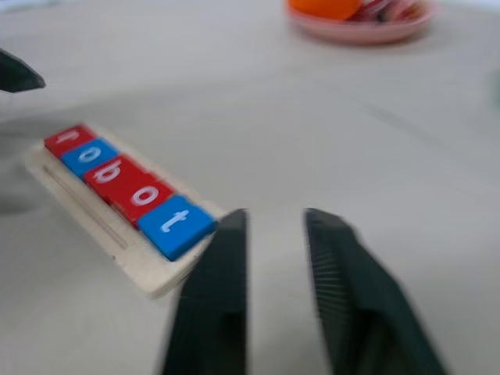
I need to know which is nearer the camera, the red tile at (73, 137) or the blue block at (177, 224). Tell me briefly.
It looks like the blue block is nearer.

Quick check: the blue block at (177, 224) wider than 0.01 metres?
Yep.

